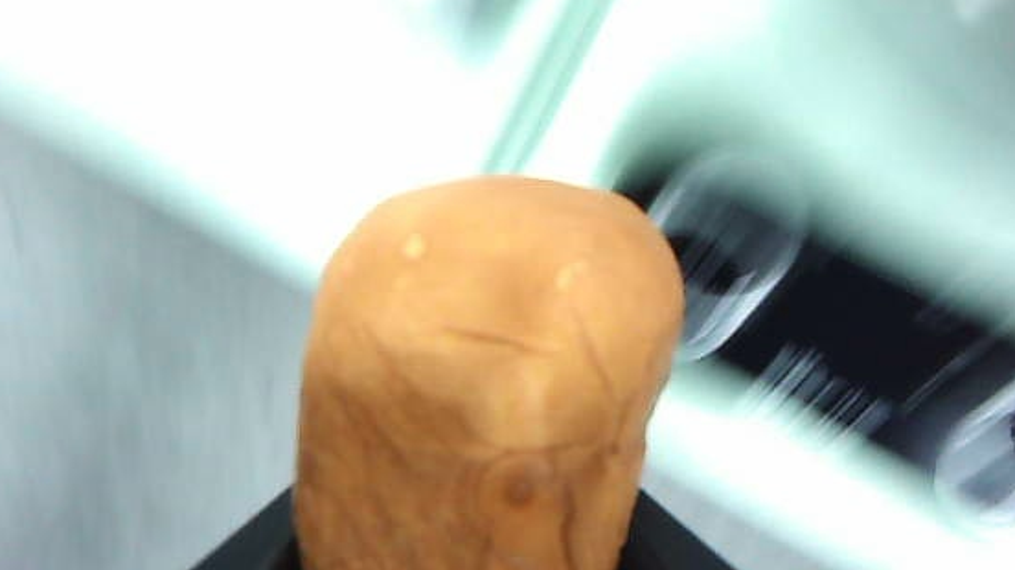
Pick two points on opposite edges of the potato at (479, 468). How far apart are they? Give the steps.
Physical span ≈ 4.0 cm
Edge pixels: (299, 434), (633, 497)
Span in pixels = √((633 - 299)² + (497 - 434)²) = 340 px
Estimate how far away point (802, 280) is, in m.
0.202
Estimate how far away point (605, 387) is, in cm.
8.8
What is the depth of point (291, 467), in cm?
29.0
